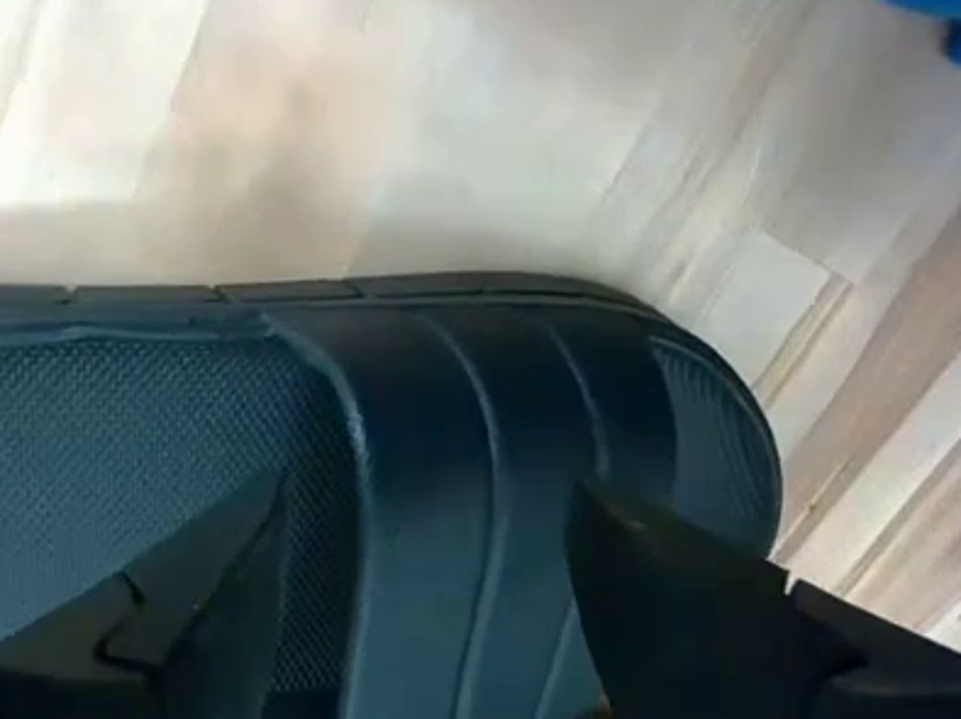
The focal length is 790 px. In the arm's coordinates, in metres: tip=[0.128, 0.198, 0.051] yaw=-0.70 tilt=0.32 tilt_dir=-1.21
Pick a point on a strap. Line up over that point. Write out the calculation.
Strap: pixel (467, 461)
Where the gripper would land: (428, 488)
Offset right in the picture ≈ 0.007 m
Offset up in the picture ≈ 0.001 m
Picture right, in the arm's axes = (cos(yaw), sin(yaw)) = (cos(-0.70), sin(-0.70)) = (0.765, -0.644)
Picture up, in the arm's axes = (-sin(yaw), cos(yaw)) = (0.644, 0.765)
Move = offset right · picture right + offset up · picture up = 0.007 · (0.765, -0.644) + 0.001 · (0.644, 0.765) = (0.006, -0.004) m
Goal = tip + move = (0.128, 0.198) + (0.006, -0.004) = (0.134, 0.194) m
Distance to move = √(0.006² + (-0.004)²) = 0.007 m
Lined up to begin with (within 0.02 m)? 0.007 < 0.02, so yes
